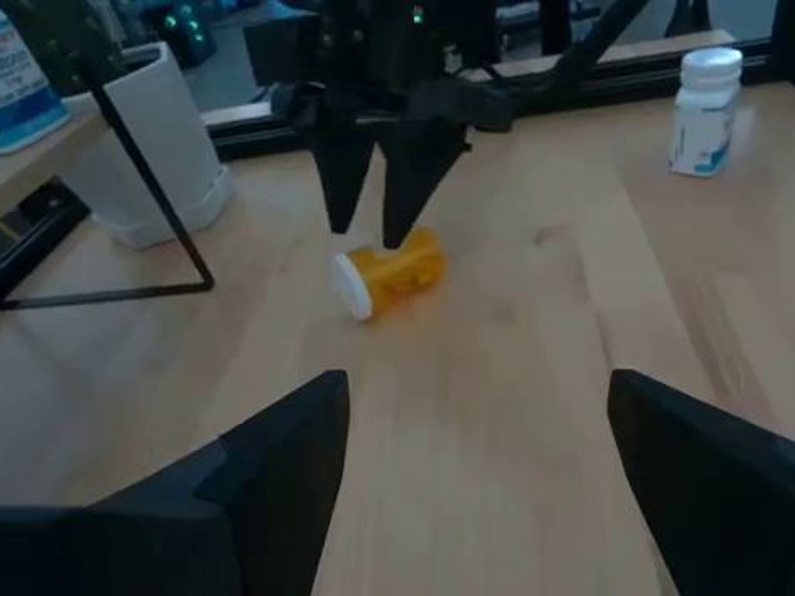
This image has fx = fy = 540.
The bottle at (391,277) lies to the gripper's left.
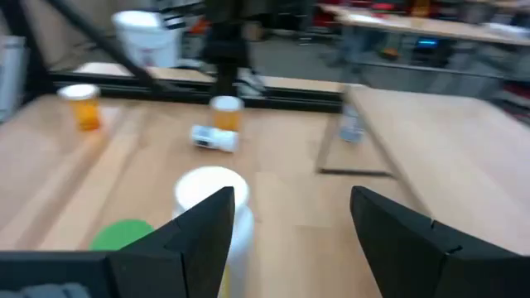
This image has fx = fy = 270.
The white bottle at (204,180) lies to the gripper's left.
